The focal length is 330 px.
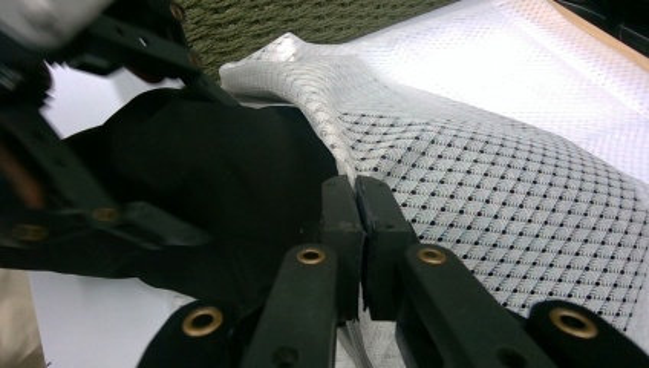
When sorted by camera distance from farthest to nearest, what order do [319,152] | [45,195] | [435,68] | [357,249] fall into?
[435,68]
[319,152]
[45,195]
[357,249]

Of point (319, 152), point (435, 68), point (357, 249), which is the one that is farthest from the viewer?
point (435, 68)

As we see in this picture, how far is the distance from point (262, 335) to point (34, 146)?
0.395 feet

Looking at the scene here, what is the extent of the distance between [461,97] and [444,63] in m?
0.045

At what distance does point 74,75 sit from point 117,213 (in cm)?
25.4

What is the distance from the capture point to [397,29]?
0.342m

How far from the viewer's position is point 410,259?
0.232 ft

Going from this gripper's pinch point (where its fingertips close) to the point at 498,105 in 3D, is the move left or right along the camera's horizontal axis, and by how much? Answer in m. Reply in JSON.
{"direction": "right", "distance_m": 0.148}

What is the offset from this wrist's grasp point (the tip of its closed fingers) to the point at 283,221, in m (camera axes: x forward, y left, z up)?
(0.053, 0.029, -0.012)

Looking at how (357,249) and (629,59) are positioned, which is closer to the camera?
(357,249)

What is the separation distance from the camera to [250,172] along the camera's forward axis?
0.542 feet

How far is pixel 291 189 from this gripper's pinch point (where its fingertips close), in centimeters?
5.8

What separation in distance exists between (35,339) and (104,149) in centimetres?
12.2

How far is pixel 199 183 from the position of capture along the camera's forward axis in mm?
164

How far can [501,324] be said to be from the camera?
5.3cm

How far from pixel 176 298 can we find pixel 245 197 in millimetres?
88

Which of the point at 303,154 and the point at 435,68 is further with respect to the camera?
the point at 435,68

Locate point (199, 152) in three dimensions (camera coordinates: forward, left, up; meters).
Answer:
(0.164, 0.061, 0.015)

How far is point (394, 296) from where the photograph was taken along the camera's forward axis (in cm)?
7.9

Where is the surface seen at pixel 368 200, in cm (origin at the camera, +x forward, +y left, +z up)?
(9.2, -1.2, -0.5)

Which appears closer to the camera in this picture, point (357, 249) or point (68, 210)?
point (357, 249)

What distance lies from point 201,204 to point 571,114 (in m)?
0.321

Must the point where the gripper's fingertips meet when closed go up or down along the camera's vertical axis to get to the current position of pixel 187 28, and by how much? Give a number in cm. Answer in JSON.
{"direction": "up", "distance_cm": 11.4}

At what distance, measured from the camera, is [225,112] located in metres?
0.168

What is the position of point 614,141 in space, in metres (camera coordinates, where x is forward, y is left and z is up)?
(0.281, -0.247, 0.036)

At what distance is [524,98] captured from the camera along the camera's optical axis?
30.4cm

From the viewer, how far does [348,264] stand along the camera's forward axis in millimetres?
79
